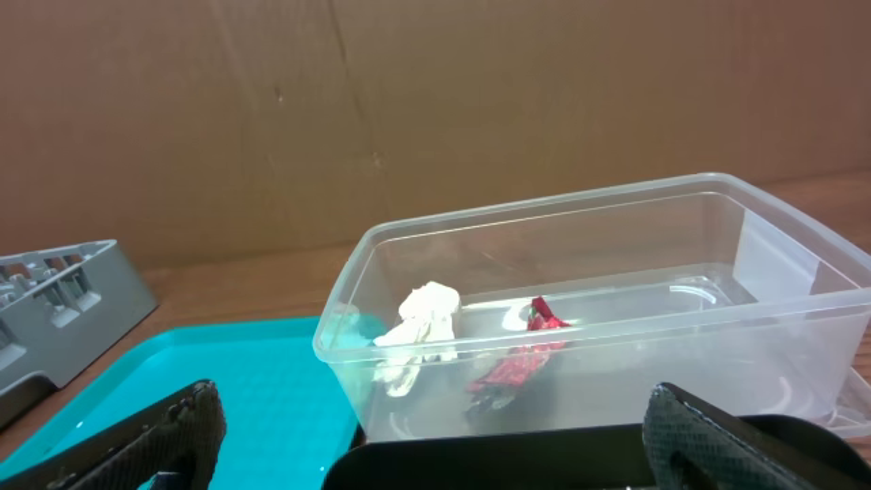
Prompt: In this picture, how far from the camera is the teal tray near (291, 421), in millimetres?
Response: 356

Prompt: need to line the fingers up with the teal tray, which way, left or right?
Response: left

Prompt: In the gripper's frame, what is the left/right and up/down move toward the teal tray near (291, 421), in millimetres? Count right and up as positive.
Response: -114, -208

